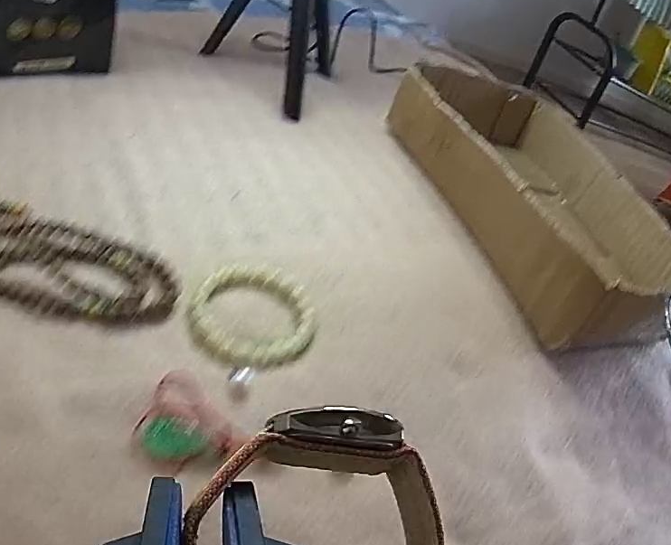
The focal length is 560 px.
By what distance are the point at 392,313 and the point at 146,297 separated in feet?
0.431

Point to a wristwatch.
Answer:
(335, 430)

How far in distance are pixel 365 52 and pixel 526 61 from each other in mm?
1939

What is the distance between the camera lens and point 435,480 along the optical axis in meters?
0.235

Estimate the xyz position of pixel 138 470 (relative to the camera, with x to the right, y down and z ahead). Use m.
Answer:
(-0.073, 0.074, 0.191)

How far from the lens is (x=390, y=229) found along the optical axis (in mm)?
362

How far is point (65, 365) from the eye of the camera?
211 mm

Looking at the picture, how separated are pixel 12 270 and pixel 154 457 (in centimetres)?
12.1

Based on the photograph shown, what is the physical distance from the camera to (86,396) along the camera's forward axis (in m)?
0.204

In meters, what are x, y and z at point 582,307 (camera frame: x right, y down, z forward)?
(0.145, 0.015, 0.301)

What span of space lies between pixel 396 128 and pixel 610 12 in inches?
77.98

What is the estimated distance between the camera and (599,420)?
306 mm

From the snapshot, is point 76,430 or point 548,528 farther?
point 548,528

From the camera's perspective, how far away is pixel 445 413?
265 mm

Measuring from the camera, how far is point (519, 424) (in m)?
0.279

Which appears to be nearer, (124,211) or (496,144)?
(124,211)

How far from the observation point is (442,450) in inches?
9.80

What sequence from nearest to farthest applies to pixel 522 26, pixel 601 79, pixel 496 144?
pixel 496 144 < pixel 601 79 < pixel 522 26
